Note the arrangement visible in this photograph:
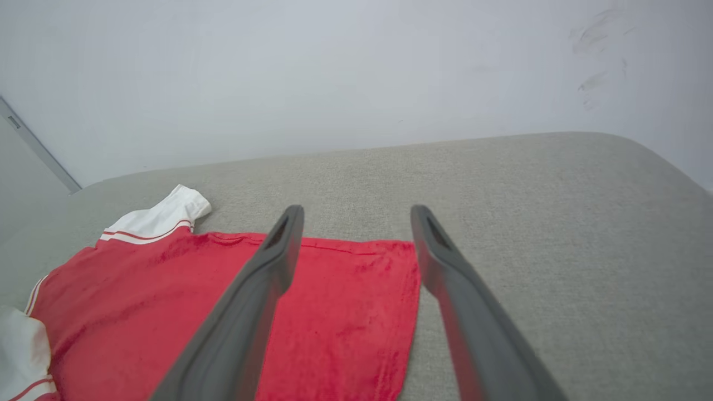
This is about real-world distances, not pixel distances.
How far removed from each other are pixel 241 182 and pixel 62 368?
0.291 meters

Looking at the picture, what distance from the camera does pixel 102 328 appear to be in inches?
9.93

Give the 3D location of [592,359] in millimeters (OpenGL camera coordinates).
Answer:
(162, -110, -176)

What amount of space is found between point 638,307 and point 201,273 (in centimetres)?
38.7

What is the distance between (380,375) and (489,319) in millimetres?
158

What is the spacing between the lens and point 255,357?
6.2cm

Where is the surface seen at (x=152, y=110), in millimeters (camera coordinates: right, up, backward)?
(-511, 221, -670)

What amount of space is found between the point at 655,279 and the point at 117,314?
486 mm

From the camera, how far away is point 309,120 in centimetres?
62.7

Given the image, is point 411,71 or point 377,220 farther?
point 411,71

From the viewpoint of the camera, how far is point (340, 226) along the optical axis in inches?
12.24

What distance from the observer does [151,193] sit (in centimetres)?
47.1

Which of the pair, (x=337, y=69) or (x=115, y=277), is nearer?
(x=115, y=277)

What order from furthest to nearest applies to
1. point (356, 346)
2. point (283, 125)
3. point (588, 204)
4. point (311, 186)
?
point (283, 125) → point (311, 186) → point (588, 204) → point (356, 346)

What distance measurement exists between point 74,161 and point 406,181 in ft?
3.545

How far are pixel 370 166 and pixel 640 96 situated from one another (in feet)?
1.838

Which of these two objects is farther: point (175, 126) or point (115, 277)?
point (175, 126)

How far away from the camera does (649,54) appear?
457 mm

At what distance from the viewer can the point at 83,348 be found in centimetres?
24.2

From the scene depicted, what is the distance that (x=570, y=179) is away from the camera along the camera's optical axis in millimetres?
319

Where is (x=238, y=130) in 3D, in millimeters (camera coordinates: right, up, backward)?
(-287, 166, -668)

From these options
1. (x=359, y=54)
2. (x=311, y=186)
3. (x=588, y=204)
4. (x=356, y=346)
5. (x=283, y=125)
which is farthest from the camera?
(x=283, y=125)

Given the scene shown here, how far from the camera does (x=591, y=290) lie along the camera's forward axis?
211 mm
